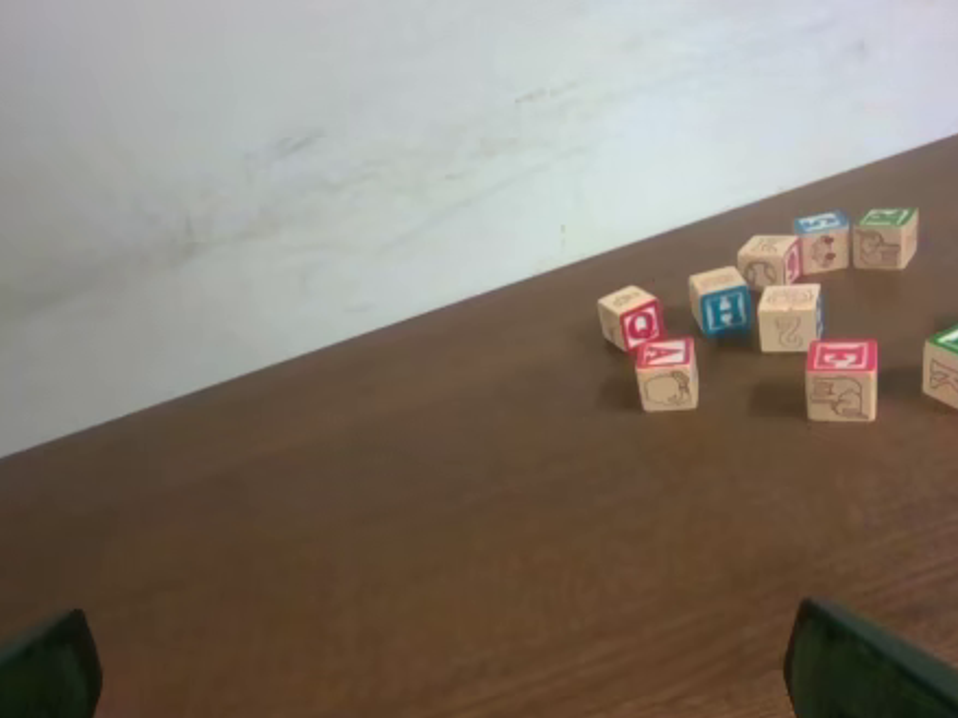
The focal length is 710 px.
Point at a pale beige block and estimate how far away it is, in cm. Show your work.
Location: (791, 306)
Edges: (788, 287), (792, 350)
Apparent size = √((792 - 788)² + (350 - 287)²) = 63 px
Real size ≈ 3.7 cm
Depth = focal length × real size / apparent size = 710 × 3.7 / 63 = 41.7 cm
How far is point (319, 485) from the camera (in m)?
0.45
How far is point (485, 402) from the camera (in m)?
0.47
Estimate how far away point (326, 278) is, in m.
0.60
